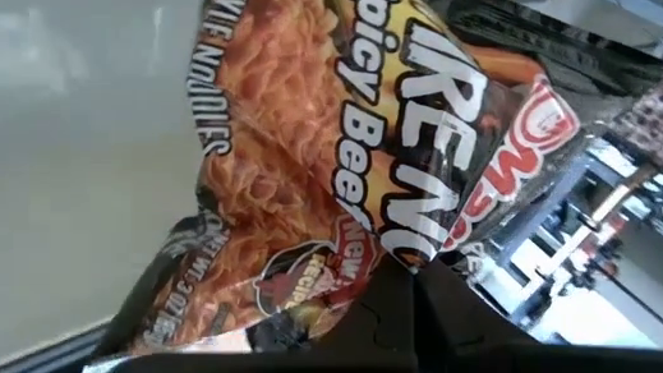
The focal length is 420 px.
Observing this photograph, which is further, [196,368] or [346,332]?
[346,332]

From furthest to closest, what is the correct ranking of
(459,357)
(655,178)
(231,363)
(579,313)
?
(579,313)
(655,178)
(459,357)
(231,363)

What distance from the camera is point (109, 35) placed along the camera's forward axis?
17.6 centimetres

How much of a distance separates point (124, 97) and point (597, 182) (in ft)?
9.336

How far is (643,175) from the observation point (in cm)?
245.1

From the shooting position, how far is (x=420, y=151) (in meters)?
0.088

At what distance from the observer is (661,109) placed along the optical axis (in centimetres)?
360.8

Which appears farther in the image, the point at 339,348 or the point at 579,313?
the point at 579,313

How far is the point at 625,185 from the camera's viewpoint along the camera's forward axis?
7.465 ft

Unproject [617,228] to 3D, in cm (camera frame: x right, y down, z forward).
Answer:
(170.6, 24.6, 232.4)

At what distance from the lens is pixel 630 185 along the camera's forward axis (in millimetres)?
2296

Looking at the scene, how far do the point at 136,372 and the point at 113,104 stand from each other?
0.188 meters

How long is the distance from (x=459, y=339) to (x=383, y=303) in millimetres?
16

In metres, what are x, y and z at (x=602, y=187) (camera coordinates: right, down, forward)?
(1.671, 0.002, 2.423)

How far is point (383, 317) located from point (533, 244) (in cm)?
330.7

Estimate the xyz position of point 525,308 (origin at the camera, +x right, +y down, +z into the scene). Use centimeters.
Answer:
(140.9, 88.4, 286.8)

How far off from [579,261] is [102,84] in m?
2.946

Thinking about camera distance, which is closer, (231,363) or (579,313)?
(231,363)

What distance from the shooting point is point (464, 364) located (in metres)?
0.056

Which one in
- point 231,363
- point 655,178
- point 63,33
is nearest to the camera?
point 231,363

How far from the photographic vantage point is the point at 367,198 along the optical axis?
95mm

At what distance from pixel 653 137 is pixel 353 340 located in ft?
15.238

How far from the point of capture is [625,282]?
2.799 metres
